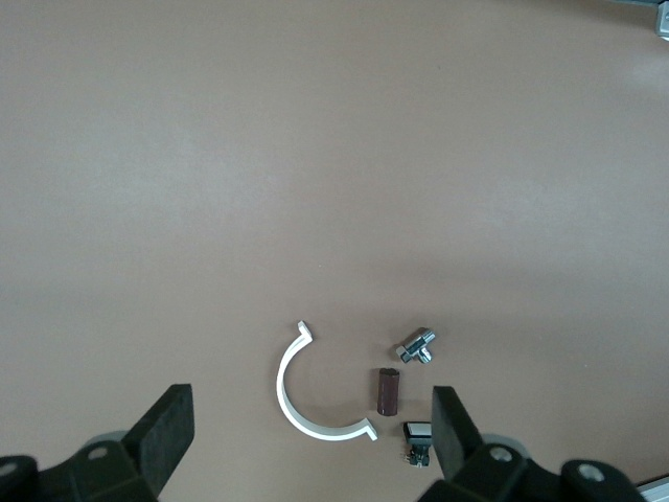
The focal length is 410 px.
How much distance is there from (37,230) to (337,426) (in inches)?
19.72

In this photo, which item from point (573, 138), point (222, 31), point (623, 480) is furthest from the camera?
point (573, 138)

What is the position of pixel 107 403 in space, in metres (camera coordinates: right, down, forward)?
(-0.330, 0.211, 0.574)

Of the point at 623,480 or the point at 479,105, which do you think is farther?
the point at 479,105

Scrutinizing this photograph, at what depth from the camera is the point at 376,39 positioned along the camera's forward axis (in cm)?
54.8

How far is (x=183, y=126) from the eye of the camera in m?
0.545

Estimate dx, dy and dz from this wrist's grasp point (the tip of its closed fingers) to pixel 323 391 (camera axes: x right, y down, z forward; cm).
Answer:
(-1.0, 13.6, 42.4)

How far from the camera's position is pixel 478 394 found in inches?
23.66

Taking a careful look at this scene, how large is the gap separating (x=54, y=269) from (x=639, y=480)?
0.924 metres

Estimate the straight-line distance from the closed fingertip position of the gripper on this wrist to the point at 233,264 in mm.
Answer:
426

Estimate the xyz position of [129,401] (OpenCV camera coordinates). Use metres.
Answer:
(-0.299, 0.208, 0.575)

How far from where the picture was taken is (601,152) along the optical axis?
1.895 ft

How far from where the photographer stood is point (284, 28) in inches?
21.29

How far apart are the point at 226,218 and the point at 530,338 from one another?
1.556ft

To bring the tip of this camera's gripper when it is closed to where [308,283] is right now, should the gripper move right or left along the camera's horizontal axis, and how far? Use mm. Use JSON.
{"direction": "left", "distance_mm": 30}

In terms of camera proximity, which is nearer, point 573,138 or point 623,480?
point 623,480

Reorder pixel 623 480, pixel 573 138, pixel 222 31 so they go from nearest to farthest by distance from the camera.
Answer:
pixel 623 480 → pixel 222 31 → pixel 573 138

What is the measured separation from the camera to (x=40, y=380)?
566 mm

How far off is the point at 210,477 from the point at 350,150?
1.690ft

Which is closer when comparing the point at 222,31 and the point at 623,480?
the point at 623,480

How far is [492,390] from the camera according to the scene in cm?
60.1

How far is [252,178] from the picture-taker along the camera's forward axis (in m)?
0.556

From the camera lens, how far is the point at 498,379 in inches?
23.63

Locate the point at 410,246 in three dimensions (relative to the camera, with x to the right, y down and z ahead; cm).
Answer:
(10.3, -1.3, 57.6)

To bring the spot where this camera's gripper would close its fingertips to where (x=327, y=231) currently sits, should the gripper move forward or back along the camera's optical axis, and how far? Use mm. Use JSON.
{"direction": "forward", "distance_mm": 404}

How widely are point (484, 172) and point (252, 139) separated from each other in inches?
12.87

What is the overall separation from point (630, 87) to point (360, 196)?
1.367 feet
